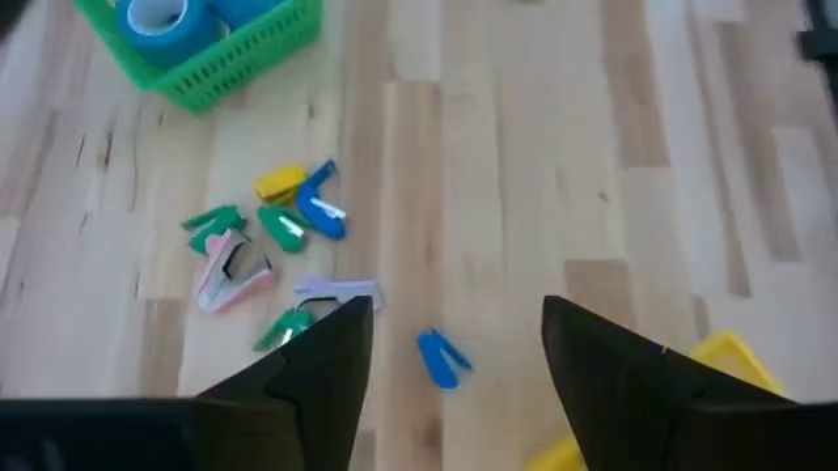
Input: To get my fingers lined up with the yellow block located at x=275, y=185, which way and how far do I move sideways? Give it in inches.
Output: 4.4 inches to the left.
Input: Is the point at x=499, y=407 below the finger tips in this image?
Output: Yes.
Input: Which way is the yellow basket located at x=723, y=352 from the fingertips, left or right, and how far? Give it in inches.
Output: 6.5 inches to the right.
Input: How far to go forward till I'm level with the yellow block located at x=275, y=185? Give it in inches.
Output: Roughly 7.6 inches.
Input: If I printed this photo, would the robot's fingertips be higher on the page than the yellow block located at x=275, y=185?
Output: No.
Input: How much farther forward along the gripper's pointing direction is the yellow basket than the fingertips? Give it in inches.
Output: Roughly 4.4 inches.
